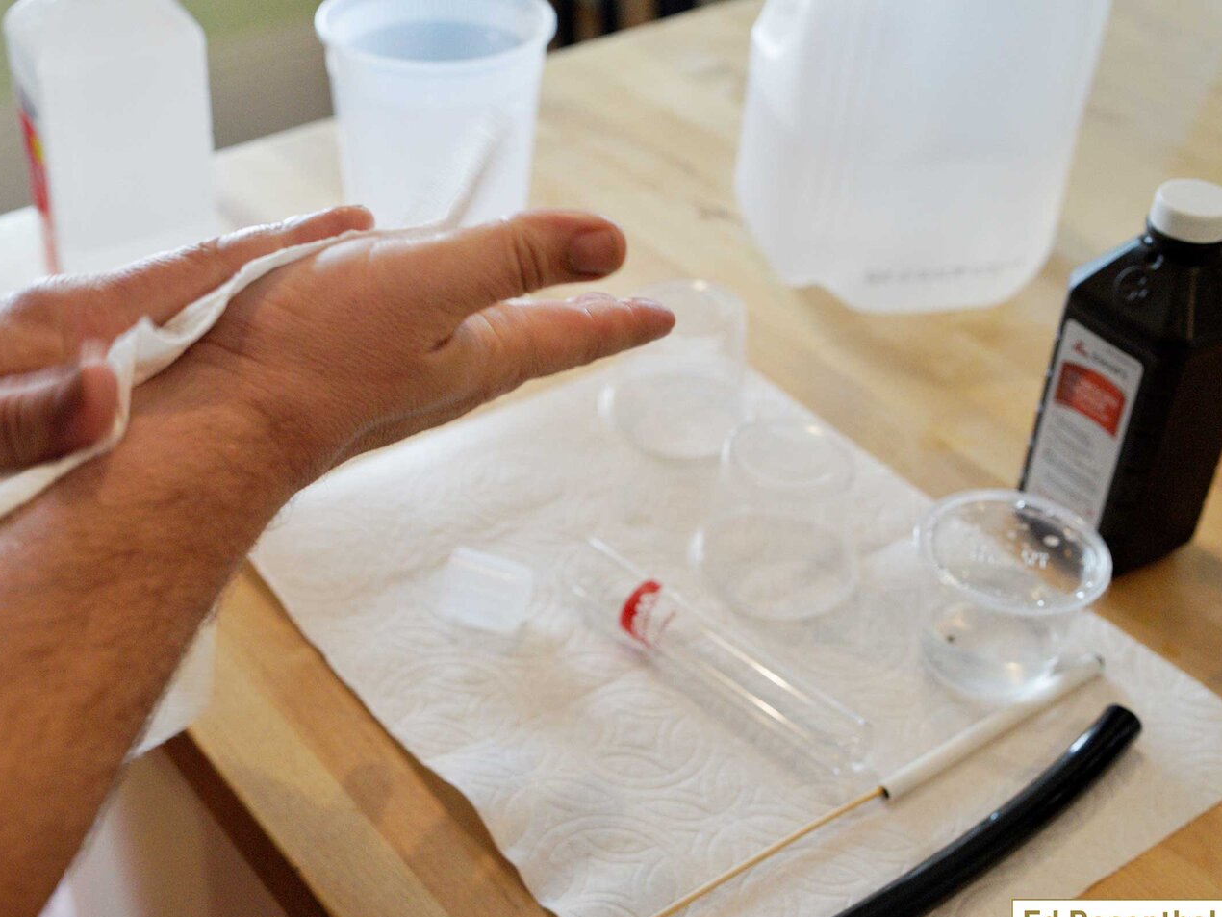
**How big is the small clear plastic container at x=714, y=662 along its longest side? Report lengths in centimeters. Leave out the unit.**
10.6

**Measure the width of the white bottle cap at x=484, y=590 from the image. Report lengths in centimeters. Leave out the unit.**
2.3

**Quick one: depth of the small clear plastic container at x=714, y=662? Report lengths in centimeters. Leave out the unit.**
59.6

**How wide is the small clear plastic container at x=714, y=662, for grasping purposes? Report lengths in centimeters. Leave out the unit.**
2.3

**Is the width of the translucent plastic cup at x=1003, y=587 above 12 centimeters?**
No

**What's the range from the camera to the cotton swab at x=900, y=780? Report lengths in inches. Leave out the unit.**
22.0

